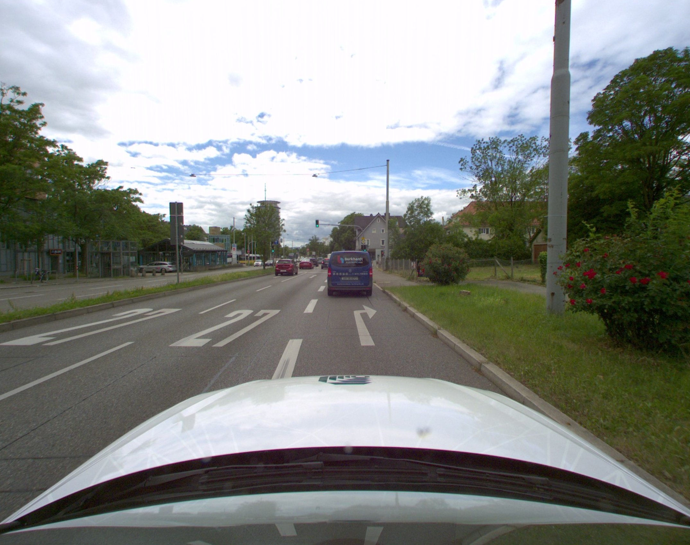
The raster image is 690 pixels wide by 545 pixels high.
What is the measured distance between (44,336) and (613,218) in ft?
109

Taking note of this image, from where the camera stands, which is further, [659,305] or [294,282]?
[294,282]

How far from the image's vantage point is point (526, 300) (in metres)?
8.40

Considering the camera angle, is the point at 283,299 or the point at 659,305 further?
the point at 283,299

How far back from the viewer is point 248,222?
107ft

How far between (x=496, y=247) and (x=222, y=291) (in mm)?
28225

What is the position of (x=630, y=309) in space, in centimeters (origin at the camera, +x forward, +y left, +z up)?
(440, -392, -50)

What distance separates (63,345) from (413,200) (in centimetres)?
2939

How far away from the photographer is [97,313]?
863 centimetres

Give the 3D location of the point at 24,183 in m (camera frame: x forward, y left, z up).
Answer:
(21.83, 23.14, 6.32)

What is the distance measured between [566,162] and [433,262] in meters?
6.57

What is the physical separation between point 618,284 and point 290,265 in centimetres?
2488

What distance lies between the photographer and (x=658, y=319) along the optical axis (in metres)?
4.30

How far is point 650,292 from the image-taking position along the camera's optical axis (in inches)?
162

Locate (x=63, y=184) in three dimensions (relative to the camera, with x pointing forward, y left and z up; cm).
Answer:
(2415, 2249, 692)

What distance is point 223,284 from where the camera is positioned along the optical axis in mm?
18455

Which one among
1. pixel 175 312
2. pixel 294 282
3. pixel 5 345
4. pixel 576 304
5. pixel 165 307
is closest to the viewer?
pixel 576 304

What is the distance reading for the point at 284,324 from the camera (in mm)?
7551

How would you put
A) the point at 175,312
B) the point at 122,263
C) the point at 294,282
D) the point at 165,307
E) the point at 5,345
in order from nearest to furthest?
1. the point at 5,345
2. the point at 175,312
3. the point at 165,307
4. the point at 294,282
5. the point at 122,263

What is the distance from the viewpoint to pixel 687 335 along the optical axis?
13.9ft

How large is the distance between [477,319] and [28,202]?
3479 centimetres

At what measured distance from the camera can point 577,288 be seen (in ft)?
16.4

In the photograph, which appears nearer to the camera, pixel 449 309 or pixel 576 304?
pixel 576 304
